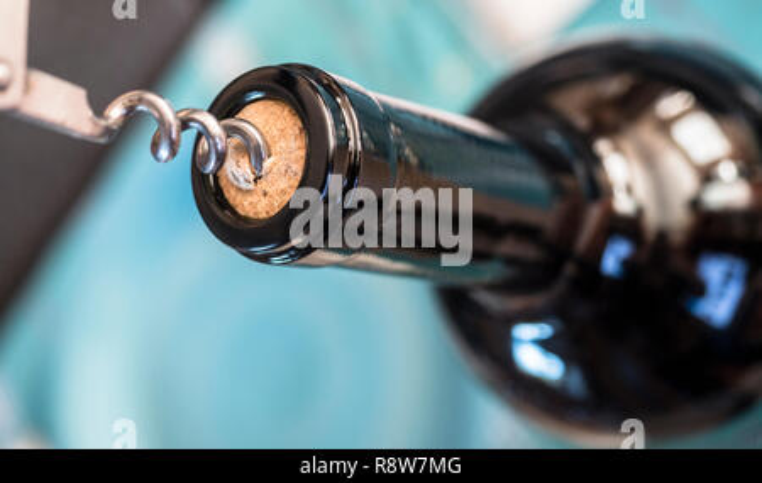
Distance of the cork seen at (x=275, y=165) from the lens?
Answer:
~189 mm
Where along the depth axis is the bottle mouth seen at (x=288, y=165), counting from the camera?
Answer:
~188 mm
Calculate the distance from the metal corkscrew helix seen at (x=183, y=122) to the cork seen at (x=275, y=165).
Answer:
~16 mm
Find the distance between the bottle mouth seen at (x=288, y=165) and the spot at (x=522, y=217).
Answer:
~82 mm
